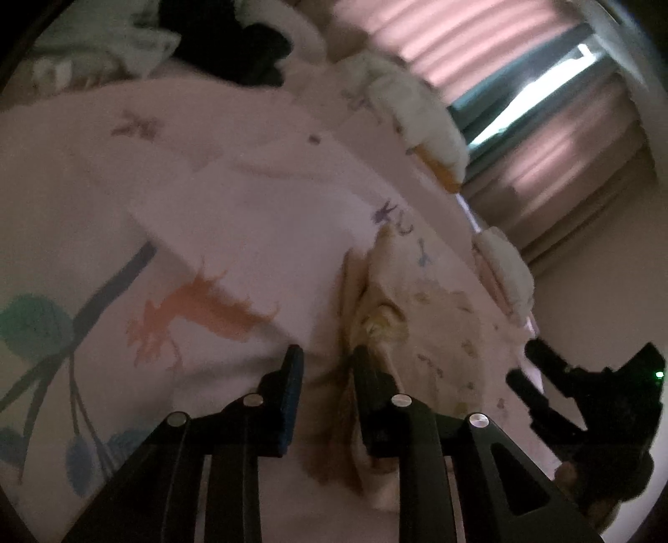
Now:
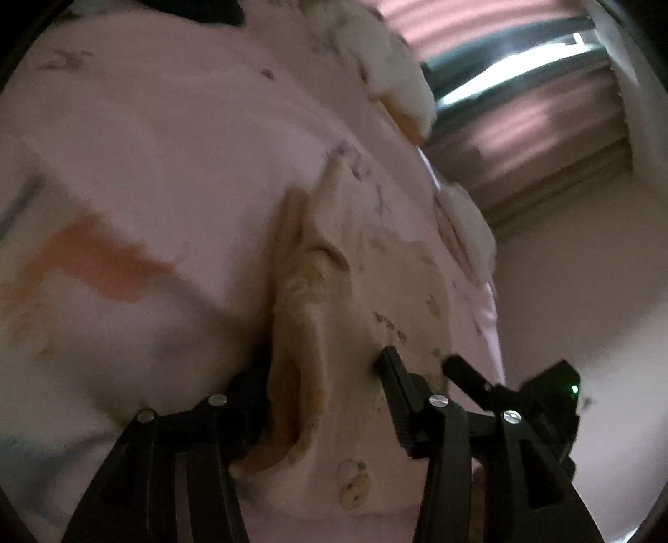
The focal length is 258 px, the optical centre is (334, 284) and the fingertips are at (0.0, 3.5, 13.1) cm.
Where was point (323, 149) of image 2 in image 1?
[372, 210]
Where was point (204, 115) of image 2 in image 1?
[275, 190]
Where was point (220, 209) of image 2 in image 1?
[300, 270]
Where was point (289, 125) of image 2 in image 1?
[341, 192]
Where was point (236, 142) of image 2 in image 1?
[303, 214]
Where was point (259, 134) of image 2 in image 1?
[319, 204]
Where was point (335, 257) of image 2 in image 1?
[396, 311]
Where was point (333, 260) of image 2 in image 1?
[395, 312]
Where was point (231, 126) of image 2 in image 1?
[296, 199]
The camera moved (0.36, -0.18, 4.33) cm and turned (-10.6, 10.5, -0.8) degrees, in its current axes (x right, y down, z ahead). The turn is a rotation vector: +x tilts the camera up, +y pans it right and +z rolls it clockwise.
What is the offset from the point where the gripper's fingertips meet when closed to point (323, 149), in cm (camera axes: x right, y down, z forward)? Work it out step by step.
In image 1: (372, 210)
Lens distortion: too large to triangulate
Estimated depth ≈ 28.3 cm
Right of the camera ≈ -1.3 cm
Down from the camera ≈ -16.4 cm
From the fingertips = (right, down, depth) - fingertips = (-1.3, -16.4, 28.3) - (0.0, 3.5, 13.1) = (-1.3, -19.9, 15.2) cm
Between the fingers? no
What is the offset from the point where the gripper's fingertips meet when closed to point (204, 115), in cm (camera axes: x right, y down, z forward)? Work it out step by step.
In image 1: (275, 190)
Lens distortion: too large to triangulate
Estimated depth ≈ 12.6 cm
Right of the camera ≈ -8.5 cm
Down from the camera ≈ -11.1 cm
From the fingertips = (right, down, depth) - fingertips = (-8.5, -11.1, 12.6) - (0.0, 3.5, 13.1) = (-8.5, -14.6, -0.5) cm
Between the fingers? no
